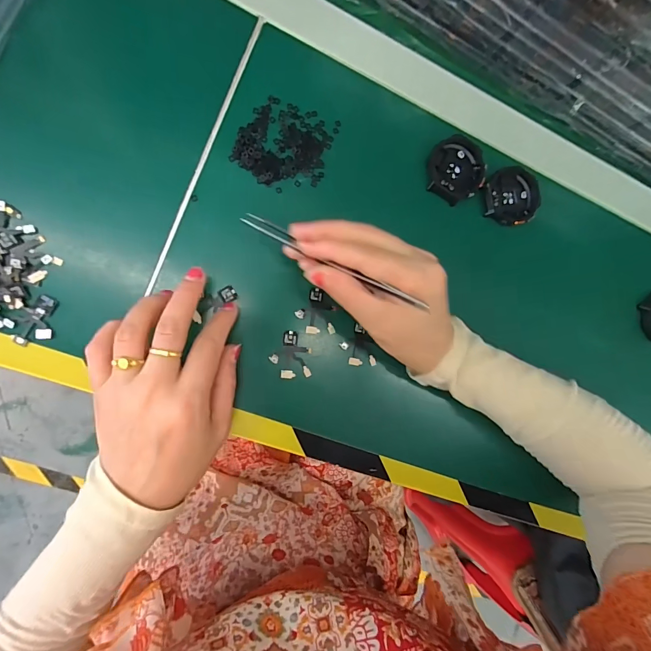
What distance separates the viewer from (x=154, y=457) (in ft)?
0.661

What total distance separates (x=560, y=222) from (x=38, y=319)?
0.463 metres

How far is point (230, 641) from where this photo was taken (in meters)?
0.204

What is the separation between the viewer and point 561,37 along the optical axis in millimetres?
266

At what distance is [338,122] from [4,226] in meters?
0.246

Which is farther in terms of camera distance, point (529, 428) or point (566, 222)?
point (566, 222)

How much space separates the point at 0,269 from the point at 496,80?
0.416 meters

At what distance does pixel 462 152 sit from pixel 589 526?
1.038 ft

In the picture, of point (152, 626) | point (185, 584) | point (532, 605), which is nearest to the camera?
point (152, 626)

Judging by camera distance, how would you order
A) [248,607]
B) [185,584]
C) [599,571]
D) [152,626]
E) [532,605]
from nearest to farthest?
[152,626] < [248,607] < [599,571] < [185,584] < [532,605]

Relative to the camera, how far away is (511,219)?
306 millimetres

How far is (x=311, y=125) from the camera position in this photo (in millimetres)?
275

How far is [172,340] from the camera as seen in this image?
20.4 centimetres

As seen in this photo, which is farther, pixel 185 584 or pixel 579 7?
pixel 185 584

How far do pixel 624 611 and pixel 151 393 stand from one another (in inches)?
11.85

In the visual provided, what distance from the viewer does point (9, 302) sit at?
0.225 m

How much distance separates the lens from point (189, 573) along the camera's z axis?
1.179 ft

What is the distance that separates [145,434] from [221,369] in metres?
0.059

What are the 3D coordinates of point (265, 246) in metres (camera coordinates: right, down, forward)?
(-0.046, -0.061, 0.270)

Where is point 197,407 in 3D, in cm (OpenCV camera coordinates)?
(-7.4, 4.8, 20.4)

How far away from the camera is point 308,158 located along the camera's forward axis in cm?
27.3

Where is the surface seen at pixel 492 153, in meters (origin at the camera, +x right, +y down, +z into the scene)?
(0.142, -0.146, 0.299)

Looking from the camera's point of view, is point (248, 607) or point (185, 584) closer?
point (248, 607)
